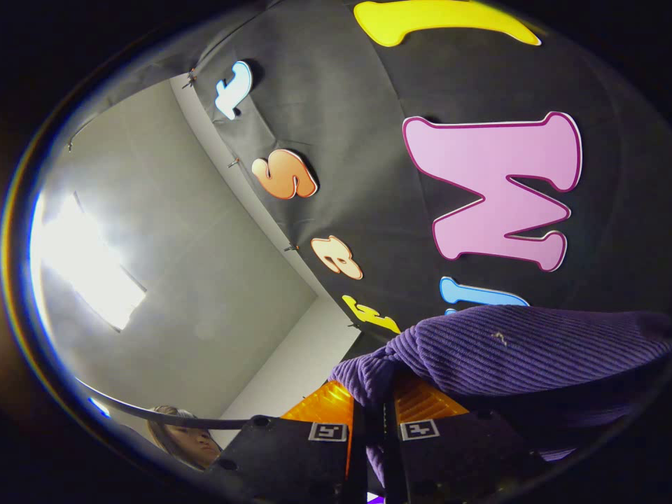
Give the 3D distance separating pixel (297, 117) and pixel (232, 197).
183.1 centimeters
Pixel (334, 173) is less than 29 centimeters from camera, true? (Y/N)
N
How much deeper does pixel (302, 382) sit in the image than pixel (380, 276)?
99.7 centimeters
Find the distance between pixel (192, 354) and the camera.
153.0 centimeters
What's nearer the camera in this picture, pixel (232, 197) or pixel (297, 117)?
Pixel (297, 117)
